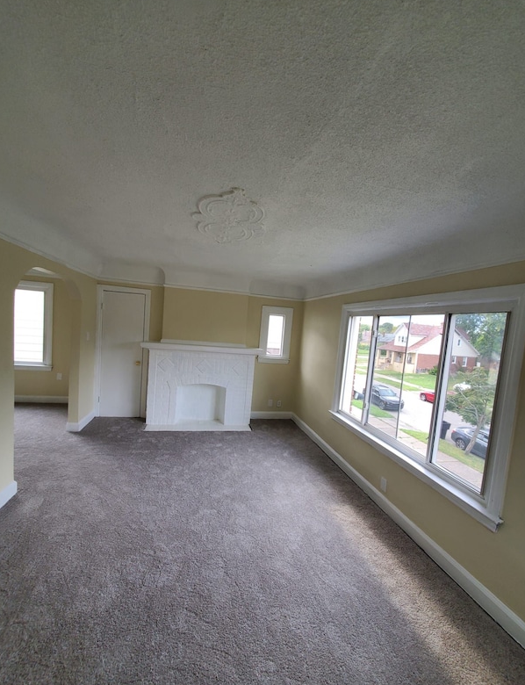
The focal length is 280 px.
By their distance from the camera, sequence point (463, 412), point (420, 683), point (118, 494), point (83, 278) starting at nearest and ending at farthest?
point (420, 683)
point (463, 412)
point (118, 494)
point (83, 278)

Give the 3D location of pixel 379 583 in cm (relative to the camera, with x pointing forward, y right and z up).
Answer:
(188, 78, -161)

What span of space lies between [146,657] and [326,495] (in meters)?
1.90

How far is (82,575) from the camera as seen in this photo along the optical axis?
5.76 ft

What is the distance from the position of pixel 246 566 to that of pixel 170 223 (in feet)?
8.56

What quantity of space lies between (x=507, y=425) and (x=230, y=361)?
3.42 metres

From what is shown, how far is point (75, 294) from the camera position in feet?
11.9

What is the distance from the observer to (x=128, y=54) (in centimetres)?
83

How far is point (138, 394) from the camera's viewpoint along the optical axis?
454cm

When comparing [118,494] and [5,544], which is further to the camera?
[118,494]

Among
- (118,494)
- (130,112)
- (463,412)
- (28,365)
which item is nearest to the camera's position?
(130,112)

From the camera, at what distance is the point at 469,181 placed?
1.33m

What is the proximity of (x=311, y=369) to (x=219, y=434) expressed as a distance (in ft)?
5.81

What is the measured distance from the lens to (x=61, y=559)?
185cm

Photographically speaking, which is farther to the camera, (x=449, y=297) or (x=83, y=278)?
(x=83, y=278)

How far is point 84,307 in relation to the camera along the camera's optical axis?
378 centimetres

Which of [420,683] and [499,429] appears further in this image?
[499,429]

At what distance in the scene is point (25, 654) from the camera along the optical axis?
1.34 m

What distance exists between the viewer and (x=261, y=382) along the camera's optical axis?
5075mm

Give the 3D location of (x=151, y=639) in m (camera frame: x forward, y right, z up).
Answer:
(1.44, -0.57, -1.52)

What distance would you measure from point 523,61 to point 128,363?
4804 mm

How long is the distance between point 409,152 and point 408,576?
258cm

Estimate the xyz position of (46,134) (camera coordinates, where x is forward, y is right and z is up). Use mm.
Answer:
(1237, -968, 933)
